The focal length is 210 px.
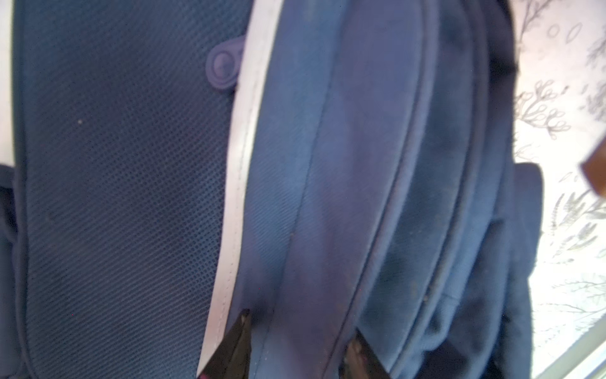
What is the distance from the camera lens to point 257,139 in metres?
0.076

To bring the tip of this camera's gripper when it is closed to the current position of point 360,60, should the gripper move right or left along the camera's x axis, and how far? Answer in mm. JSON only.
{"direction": "right", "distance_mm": 21}

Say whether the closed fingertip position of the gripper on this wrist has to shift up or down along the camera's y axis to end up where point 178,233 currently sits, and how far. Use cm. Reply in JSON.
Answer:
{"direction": "up", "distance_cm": 3.8}

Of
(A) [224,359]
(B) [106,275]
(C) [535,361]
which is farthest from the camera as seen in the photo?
(C) [535,361]

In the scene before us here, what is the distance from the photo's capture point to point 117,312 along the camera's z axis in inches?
3.72

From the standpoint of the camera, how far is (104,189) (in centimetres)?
8.4

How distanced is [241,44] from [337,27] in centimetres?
3.0

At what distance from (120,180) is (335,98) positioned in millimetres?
86

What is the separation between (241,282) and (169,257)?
3.1cm

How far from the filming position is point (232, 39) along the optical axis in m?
0.068

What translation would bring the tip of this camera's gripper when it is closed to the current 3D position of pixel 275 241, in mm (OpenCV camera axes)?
(-7, -34, -5)

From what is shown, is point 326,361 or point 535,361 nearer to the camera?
point 326,361

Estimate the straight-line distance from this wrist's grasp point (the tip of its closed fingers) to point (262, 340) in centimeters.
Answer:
1.6

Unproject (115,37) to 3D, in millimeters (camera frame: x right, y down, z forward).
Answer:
(-61, -51, 72)

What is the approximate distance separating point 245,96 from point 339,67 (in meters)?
0.032

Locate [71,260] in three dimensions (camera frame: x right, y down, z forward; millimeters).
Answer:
(-94, 24, 89)

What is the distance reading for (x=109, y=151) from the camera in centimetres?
8.1

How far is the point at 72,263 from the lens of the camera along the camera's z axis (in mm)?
90

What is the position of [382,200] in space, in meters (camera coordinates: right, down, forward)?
(0.029, 0.001, 0.069)

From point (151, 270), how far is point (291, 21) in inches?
3.96

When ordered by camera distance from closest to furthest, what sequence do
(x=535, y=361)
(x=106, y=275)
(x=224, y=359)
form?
1. (x=224, y=359)
2. (x=106, y=275)
3. (x=535, y=361)

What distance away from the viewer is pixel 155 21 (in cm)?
6.9

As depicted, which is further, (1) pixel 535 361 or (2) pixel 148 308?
(1) pixel 535 361

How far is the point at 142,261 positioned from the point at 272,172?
0.065m

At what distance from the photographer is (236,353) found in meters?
0.071

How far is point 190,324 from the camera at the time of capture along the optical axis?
0.093 meters

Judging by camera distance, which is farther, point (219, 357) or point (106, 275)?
point (106, 275)
